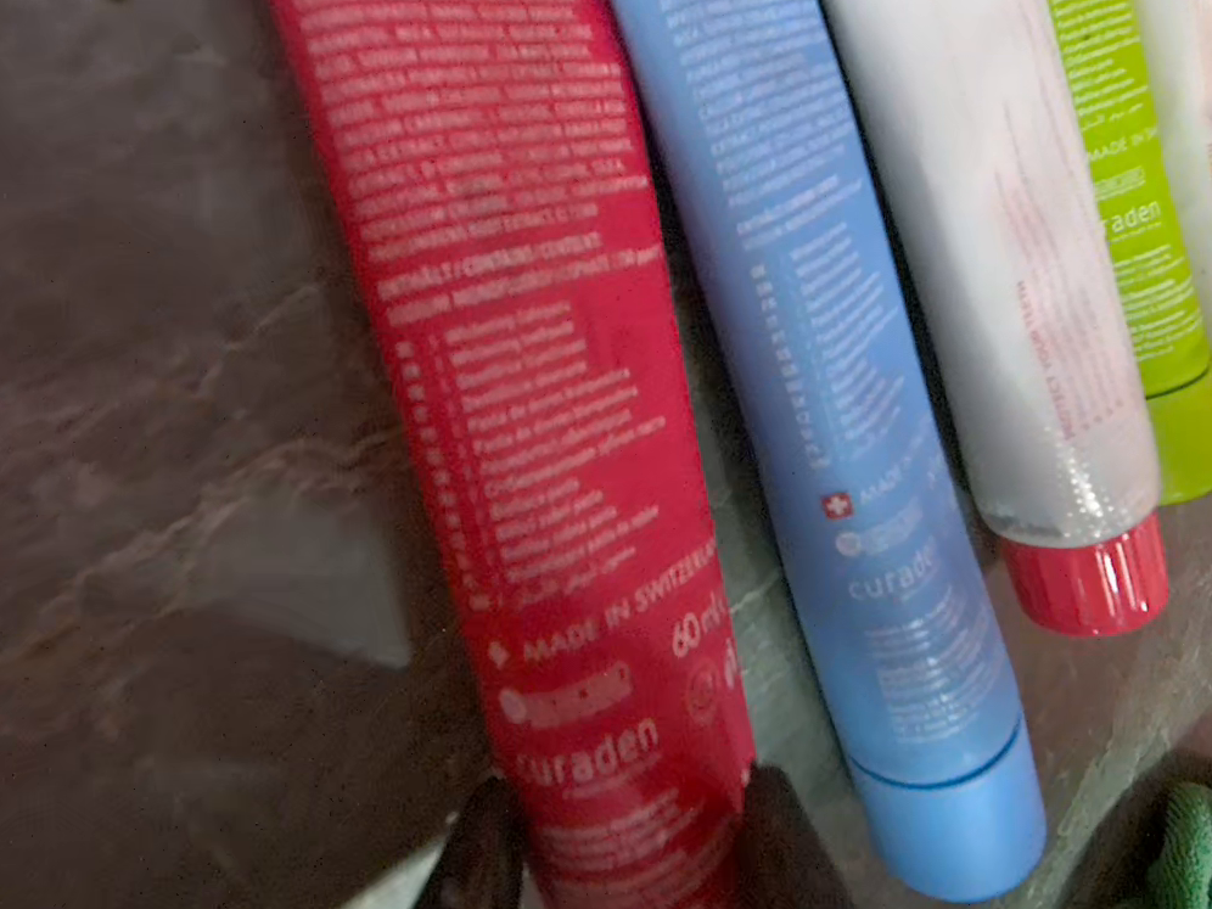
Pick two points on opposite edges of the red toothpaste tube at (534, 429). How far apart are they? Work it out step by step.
Real span ≈ 3.3 cm
Endpoints: (414, 466), (688, 383)
Span in the image = √((688 - 414)² + (466 - 383)²) = 286 px
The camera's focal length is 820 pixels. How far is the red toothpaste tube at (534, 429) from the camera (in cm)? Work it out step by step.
Depth = focal length × real span / span in the image = 820 × 3.3 / 286 = 9.5 cm
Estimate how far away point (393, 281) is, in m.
0.09
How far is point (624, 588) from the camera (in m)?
0.09
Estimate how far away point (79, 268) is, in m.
0.08
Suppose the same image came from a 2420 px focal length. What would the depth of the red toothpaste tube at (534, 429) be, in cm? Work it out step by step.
Depth = focal length × real span / span in the image = 2420 × 3.3 / 286 = 27.9 cm
